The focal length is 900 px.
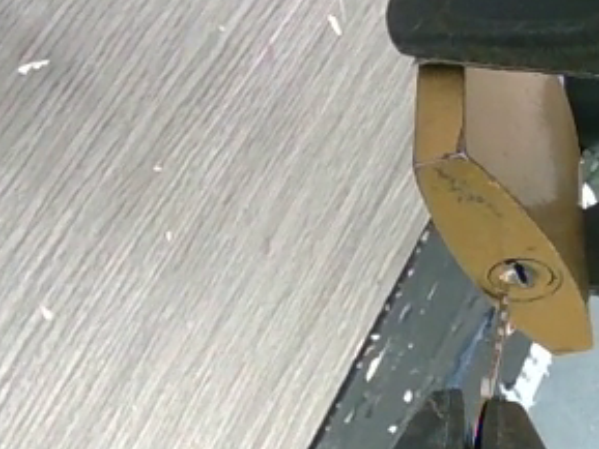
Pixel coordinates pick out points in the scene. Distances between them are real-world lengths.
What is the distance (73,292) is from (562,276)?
0.194 meters

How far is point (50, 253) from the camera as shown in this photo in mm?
304

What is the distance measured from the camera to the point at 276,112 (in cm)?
35.7

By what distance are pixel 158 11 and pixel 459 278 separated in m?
0.191

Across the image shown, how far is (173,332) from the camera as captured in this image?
33.5cm

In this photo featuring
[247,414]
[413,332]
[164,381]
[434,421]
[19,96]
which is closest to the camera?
[434,421]

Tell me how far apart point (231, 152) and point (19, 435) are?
121 mm

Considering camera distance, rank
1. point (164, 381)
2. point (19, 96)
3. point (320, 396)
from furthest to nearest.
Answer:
point (320, 396)
point (164, 381)
point (19, 96)

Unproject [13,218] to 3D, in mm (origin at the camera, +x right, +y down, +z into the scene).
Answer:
(-85, -1, 296)

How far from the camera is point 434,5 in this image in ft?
0.466

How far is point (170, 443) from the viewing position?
337mm

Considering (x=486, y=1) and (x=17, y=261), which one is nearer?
(x=486, y=1)

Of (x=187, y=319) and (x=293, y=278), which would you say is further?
(x=293, y=278)

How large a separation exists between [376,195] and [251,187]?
66 millimetres

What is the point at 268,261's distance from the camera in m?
0.360

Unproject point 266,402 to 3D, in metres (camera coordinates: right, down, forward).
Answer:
(-0.012, 0.071, 0.364)

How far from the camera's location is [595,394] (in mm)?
522

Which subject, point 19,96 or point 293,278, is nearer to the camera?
point 19,96

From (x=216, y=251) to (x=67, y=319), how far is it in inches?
2.36

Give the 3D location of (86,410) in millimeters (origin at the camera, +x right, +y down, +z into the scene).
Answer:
(-70, 63, 315)

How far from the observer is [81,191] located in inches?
12.20

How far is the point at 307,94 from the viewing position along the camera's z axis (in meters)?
0.367

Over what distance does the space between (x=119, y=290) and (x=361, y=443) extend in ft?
0.457
